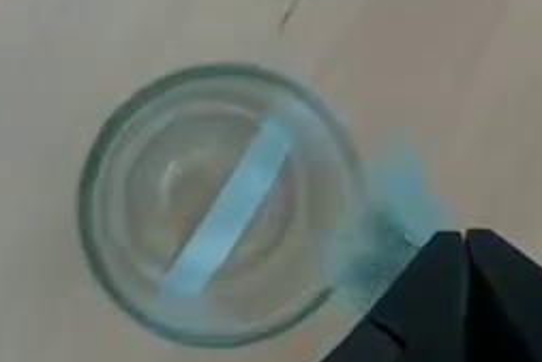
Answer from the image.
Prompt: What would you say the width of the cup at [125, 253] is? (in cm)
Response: It measures about 8.7 centimeters.

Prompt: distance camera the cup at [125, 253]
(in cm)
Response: Maybe 20.8 centimeters.

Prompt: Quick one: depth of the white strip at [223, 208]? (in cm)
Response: I'd estimate 21.6 centimeters.

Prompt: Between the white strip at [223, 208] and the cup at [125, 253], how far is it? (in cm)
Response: Around 3.2 centimeters, point to point.

